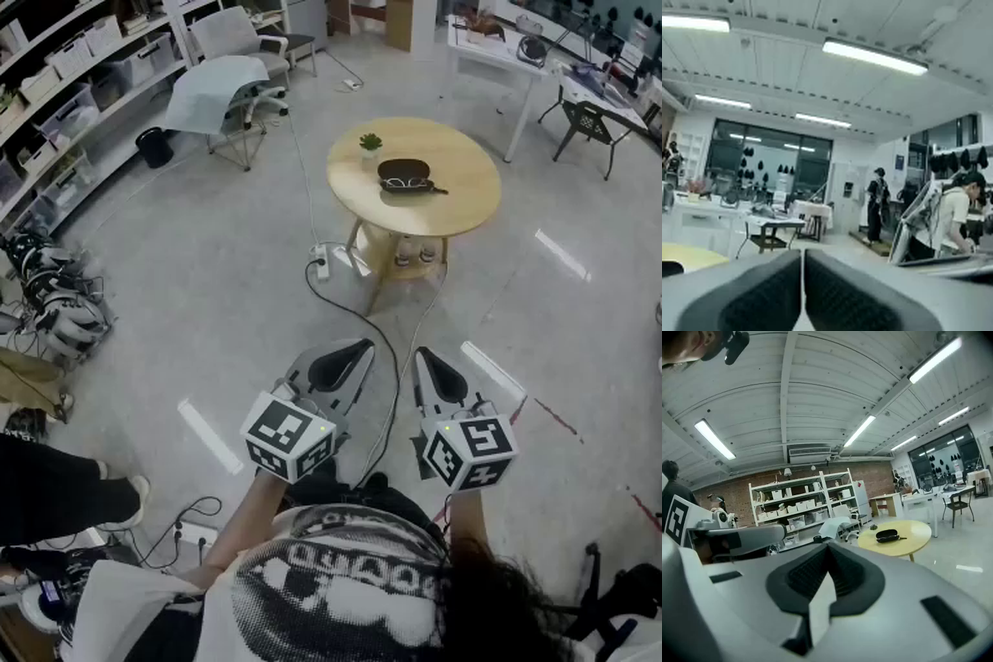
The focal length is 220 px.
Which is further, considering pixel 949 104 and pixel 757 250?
pixel 949 104

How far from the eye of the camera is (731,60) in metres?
3.121

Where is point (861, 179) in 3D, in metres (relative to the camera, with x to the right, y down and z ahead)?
(0.762, 0.334, 5.022)

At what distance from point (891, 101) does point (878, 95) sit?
0.324 m

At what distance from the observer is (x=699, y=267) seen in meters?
0.757

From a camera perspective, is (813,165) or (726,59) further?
(813,165)

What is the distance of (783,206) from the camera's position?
4.538m

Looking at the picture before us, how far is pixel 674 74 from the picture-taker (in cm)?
355.6

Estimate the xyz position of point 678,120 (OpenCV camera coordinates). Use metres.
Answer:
(-3.312, -0.974, 4.188)

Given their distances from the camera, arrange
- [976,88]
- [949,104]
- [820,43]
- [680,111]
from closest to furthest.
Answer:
[820,43]
[976,88]
[949,104]
[680,111]

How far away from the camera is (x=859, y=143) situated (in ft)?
16.397

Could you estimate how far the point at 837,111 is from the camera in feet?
14.530

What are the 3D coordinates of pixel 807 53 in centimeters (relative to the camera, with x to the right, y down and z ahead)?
(-25.7, -153.2, 275.9)

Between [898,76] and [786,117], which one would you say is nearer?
[898,76]

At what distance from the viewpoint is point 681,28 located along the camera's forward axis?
2.277 m

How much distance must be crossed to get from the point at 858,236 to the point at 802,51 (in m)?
3.923

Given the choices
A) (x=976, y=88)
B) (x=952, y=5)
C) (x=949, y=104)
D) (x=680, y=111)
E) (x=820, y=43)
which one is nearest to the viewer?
(x=952, y=5)

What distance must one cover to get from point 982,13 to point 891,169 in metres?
3.846

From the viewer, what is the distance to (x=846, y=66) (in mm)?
2992

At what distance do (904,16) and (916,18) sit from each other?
0.119 meters

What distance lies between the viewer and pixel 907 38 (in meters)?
2.228

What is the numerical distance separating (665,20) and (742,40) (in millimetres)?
1081

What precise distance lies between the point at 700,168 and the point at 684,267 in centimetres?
409.1
